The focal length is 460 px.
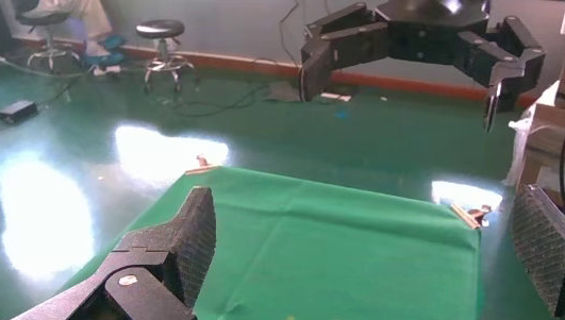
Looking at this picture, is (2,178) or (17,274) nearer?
(17,274)

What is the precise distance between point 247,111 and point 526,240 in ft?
8.558

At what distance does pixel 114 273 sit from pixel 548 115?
1.778 m

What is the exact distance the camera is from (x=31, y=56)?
11.305 feet

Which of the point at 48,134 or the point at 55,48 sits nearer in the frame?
the point at 48,134

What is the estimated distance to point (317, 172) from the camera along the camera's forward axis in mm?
2146

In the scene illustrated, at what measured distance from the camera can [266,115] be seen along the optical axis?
2.670 meters

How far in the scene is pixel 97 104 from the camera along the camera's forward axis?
2.851m

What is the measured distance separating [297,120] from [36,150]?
1.301 meters

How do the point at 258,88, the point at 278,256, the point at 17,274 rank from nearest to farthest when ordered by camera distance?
the point at 278,256 → the point at 17,274 → the point at 258,88

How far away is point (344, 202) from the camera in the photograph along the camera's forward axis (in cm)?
81.3

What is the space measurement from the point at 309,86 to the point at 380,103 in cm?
254.3

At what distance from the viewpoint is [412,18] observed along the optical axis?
0.994 ft

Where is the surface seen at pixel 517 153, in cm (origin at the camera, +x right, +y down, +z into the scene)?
(94.5, -2.7, 176.5)

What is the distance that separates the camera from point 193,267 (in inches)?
5.28

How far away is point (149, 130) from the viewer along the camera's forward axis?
256.0 centimetres

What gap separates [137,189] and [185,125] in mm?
592

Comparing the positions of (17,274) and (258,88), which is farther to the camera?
(258,88)

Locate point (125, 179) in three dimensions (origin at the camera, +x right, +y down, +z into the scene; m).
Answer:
(-0.695, 0.088, 2.159)

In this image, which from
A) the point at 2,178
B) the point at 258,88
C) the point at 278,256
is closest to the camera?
the point at 278,256

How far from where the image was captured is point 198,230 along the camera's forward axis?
0.142 metres

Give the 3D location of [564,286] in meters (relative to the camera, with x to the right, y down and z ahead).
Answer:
(0.074, 0.033, 0.112)

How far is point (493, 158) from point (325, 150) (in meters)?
0.839
